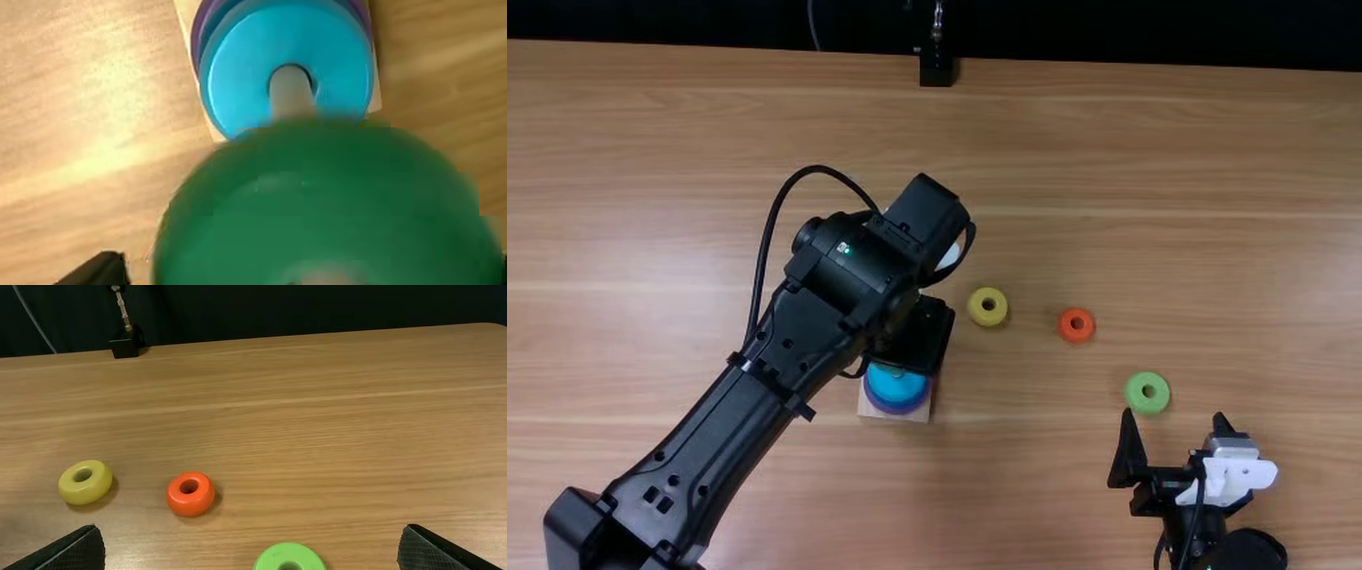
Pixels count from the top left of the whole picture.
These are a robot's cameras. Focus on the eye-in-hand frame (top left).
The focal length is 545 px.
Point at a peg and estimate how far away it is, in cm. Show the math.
Pixel: (290, 90)
Edges: (269, 94), (310, 87)
Apparent span = sqrt((310 - 269)^2 + (94 - 87)^2) = 42 px
Real span ≈ 1.3 cm
Depth = focal length * real span / apparent span = 545 * 1.3 / 42 = 16.9 cm
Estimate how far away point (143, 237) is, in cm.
29.4
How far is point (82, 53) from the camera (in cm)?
25.7
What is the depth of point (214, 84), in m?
0.186
